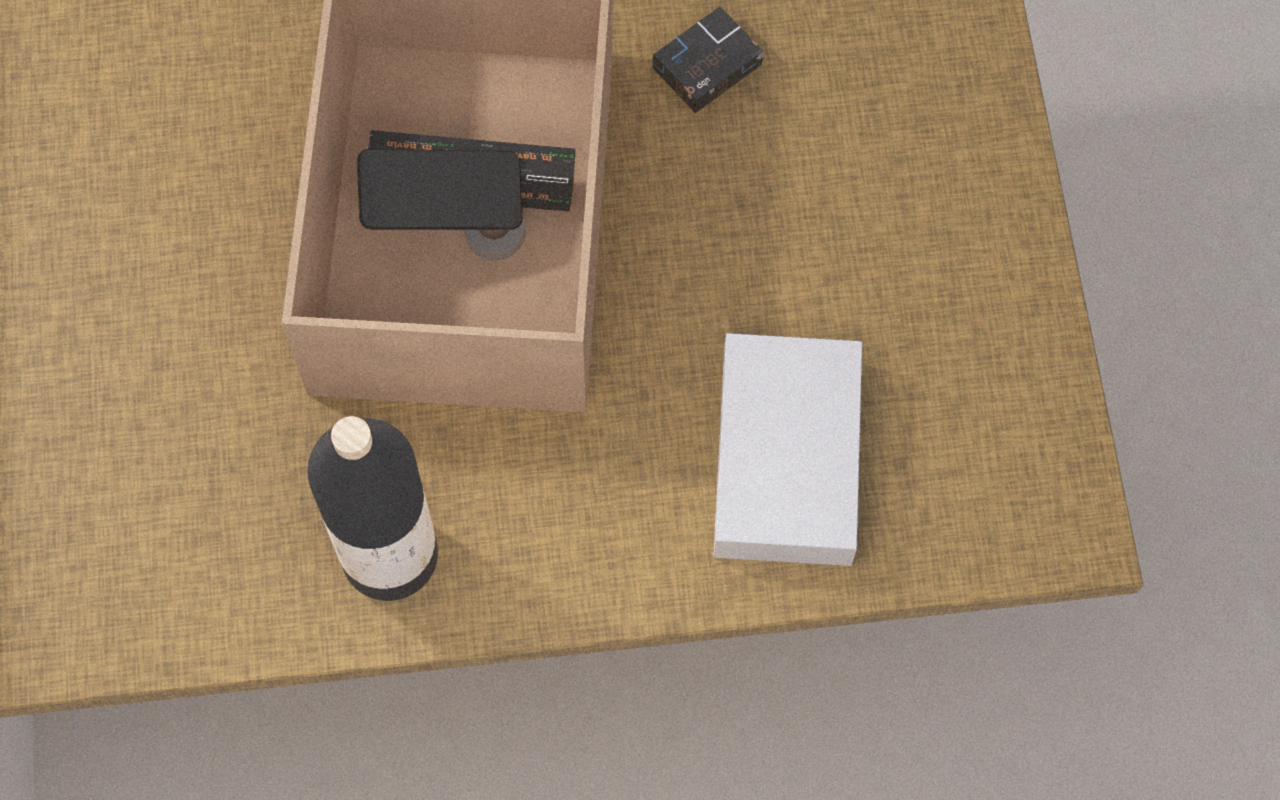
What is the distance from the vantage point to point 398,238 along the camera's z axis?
6.929 ft

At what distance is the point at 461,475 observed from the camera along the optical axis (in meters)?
2.028

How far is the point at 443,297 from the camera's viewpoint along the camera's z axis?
82.28 inches

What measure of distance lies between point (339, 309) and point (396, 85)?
245mm

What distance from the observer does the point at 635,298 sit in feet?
6.871

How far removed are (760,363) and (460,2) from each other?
1.486 ft

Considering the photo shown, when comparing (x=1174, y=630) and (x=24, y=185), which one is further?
(x=1174, y=630)

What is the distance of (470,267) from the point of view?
2101mm

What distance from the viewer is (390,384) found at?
2016 mm

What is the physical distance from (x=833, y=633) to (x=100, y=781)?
2.873 ft

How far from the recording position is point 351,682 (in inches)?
102.54

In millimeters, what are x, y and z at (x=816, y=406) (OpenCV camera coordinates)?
(160, 6, 2001)

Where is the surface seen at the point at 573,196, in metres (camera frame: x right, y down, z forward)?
(-0.064, -0.197, 2.130)

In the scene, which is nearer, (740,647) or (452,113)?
(452,113)

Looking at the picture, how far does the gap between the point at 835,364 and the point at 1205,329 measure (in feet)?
3.061

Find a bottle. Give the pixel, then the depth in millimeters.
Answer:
(374, 507), 1761 millimeters

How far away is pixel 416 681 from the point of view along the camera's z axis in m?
2.606
